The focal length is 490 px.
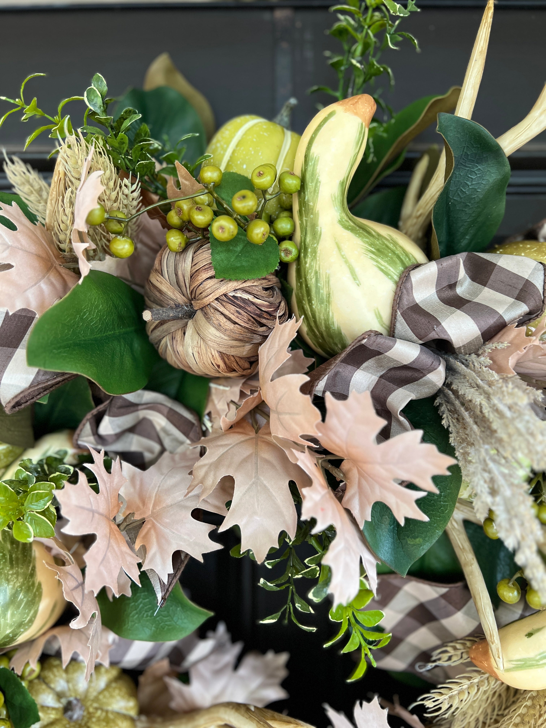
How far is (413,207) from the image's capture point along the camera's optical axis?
61 centimetres

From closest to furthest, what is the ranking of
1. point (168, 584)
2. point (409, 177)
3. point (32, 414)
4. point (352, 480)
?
point (352, 480), point (168, 584), point (32, 414), point (409, 177)

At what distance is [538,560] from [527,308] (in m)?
0.22

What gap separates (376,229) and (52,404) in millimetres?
440

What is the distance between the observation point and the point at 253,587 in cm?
72

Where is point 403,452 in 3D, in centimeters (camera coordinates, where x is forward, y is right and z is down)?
(35, 10, 6)

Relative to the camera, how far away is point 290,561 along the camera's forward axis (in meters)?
0.49

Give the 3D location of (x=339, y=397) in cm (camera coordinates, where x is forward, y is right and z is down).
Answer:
(44, 6, 3)

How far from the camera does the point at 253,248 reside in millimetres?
443

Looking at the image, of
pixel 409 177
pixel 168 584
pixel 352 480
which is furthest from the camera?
pixel 409 177

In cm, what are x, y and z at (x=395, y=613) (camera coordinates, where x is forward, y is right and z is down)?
(62, 16, 32)

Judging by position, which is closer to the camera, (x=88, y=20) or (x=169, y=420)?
(x=169, y=420)

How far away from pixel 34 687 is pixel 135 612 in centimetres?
20

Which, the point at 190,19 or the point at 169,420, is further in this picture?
the point at 190,19

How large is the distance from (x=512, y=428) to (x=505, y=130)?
0.55m

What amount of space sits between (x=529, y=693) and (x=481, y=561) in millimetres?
140

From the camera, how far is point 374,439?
372 mm

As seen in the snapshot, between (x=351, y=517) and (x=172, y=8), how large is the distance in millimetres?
754

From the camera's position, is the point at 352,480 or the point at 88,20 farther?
the point at 88,20

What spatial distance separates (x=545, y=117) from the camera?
18.6 inches

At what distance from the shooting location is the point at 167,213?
55 centimetres

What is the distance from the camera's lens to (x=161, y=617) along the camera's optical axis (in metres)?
0.55

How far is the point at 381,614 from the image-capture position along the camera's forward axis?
1.55ft
